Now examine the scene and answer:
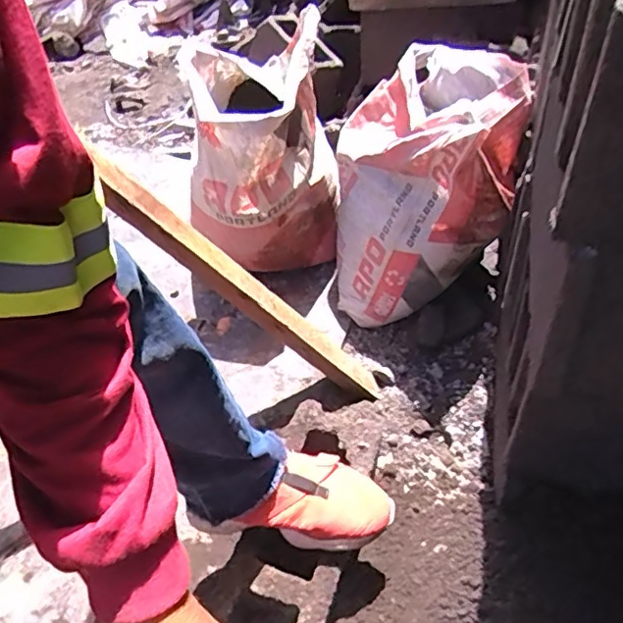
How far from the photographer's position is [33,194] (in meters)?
0.247

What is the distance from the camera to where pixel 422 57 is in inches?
42.02

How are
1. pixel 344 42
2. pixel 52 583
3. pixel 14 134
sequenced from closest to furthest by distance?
pixel 14 134 → pixel 52 583 → pixel 344 42

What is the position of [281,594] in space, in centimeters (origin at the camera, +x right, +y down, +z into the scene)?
(-3.5, 32.2, 65.5)

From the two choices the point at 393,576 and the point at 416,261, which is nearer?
the point at 393,576

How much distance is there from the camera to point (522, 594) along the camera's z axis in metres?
0.641

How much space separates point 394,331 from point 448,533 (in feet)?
1.545

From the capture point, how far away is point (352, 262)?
1.141 m

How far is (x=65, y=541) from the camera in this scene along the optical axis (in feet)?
0.976

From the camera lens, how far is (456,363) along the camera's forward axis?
3.685ft

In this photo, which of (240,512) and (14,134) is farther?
(240,512)

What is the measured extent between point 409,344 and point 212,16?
180.4 centimetres

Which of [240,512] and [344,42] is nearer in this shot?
[240,512]

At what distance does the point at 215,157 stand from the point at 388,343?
0.486 meters

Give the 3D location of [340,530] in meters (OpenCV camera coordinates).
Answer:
(0.034, 0.252, 0.661)

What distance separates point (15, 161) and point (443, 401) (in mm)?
932

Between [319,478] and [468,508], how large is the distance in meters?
0.252

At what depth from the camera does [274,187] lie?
1.072 metres

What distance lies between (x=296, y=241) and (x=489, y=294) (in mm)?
416

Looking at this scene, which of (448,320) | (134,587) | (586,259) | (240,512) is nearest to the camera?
(134,587)

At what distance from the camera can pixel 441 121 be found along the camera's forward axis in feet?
3.132

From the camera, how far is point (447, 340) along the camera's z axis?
1.151 metres

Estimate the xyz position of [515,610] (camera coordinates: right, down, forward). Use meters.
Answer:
(0.223, 0.327, 0.628)
